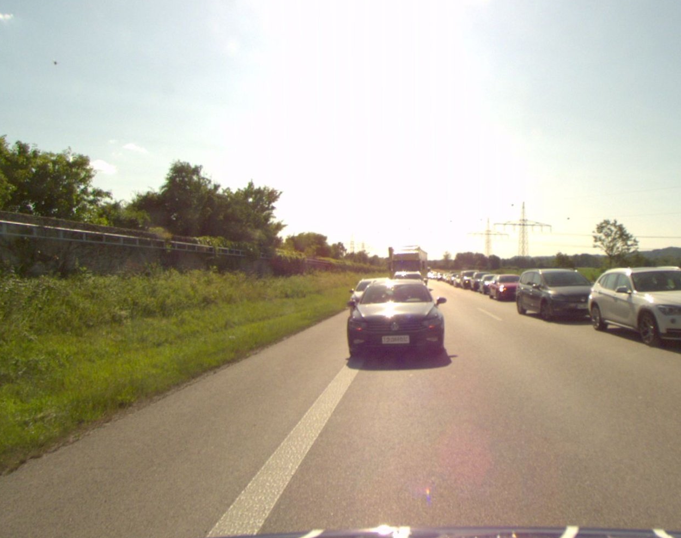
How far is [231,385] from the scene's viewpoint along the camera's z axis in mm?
8160

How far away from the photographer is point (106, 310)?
1268cm

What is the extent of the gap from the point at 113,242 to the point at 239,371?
26.8 feet

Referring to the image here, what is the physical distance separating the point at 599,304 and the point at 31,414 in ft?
36.5

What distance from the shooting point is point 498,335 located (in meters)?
12.5

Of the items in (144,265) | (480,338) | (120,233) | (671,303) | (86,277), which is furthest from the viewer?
(144,265)

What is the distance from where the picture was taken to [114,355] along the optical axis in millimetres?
10803

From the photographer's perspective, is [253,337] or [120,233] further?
[120,233]

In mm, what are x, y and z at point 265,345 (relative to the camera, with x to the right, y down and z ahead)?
(-1702, 1860, 12349)

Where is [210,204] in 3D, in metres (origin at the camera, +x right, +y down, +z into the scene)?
(-6.23, -3.17, 25.91)

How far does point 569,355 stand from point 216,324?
1067 centimetres

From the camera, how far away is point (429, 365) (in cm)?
879

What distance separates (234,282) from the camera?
22.1 meters

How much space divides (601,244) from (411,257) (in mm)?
36110

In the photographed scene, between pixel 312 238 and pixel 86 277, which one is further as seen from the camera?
pixel 312 238

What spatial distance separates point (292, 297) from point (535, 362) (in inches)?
802

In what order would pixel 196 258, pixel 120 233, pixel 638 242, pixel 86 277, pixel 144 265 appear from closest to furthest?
pixel 86 277, pixel 120 233, pixel 144 265, pixel 196 258, pixel 638 242

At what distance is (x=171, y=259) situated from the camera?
61.9ft

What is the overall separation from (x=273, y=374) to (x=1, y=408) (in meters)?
3.65

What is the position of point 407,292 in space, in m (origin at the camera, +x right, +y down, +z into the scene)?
(1.52, 0.51, 10.54)

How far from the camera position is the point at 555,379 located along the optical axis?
23.2ft

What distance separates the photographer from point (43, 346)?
1010 centimetres

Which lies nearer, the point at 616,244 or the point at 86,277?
the point at 86,277
